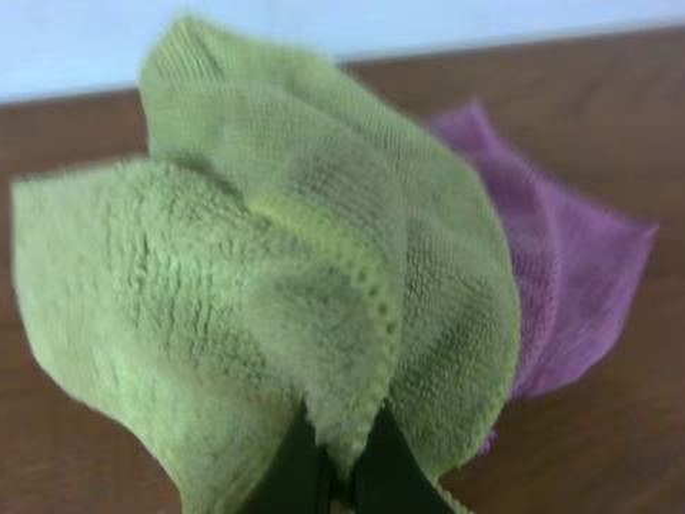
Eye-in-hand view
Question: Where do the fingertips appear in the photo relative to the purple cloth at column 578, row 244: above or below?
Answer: In the photo, the fingertips are below the purple cloth at column 578, row 244.

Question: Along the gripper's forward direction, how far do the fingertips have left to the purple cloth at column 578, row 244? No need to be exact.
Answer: 11 centimeters more.

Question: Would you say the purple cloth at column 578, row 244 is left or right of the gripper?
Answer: Looks like right.

